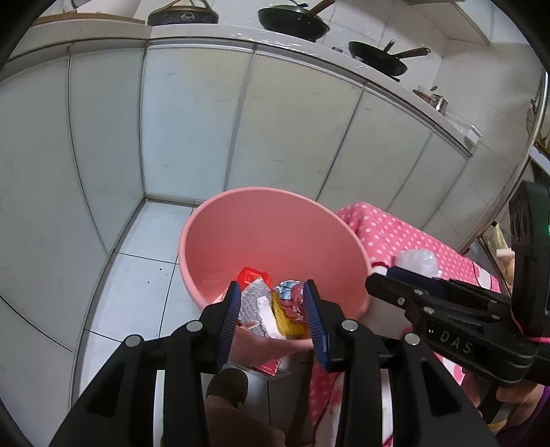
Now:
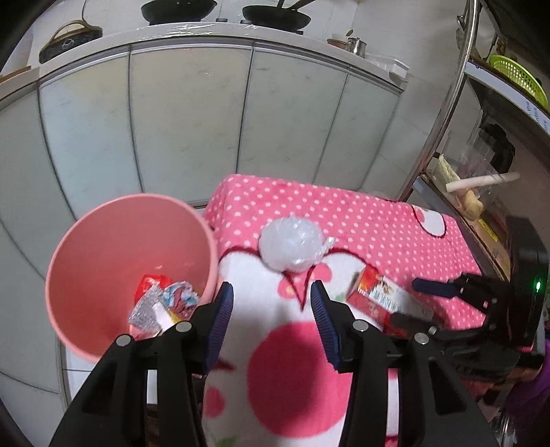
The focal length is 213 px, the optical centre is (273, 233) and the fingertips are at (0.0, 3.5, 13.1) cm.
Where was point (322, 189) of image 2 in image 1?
[422, 234]
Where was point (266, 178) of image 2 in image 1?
[388, 214]
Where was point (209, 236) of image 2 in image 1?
[363, 249]
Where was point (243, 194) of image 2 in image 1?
[376, 222]
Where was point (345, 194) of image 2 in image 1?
[435, 242]
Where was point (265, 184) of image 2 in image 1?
[388, 218]
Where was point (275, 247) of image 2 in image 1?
[416, 269]
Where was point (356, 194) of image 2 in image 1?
[441, 243]
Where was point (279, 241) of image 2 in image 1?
[419, 265]
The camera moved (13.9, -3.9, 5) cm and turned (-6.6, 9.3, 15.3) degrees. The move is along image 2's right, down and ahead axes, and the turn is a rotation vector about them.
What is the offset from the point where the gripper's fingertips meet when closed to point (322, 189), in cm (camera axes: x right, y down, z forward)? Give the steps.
In image 1: (422, 234)
Lens distortion: too large to triangulate
Estimated depth ~ 32.1 cm
Right of the camera ~ 7.7 cm
Down from the camera ~ -6.9 cm
Offset = (right, down, depth) - fingertips = (7.7, -6.9, 32.1) - (0.0, 3.5, 13.1) = (7.7, -10.4, 19.0) cm
Would closing now pinch that exact spot? no
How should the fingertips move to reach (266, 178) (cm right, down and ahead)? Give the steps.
In image 1: (388, 214)
Lens distortion: too large to triangulate
Estimated depth ~ 31.0 cm
Right of the camera ~ -1.0 cm
Down from the camera ~ -8.2 cm
Offset = (right, down, depth) - fingertips = (-1.0, -8.2, 31.0) - (0.0, 3.5, 13.1) = (-1.0, -11.7, 17.9) cm
Would closing now pinch that exact spot? no
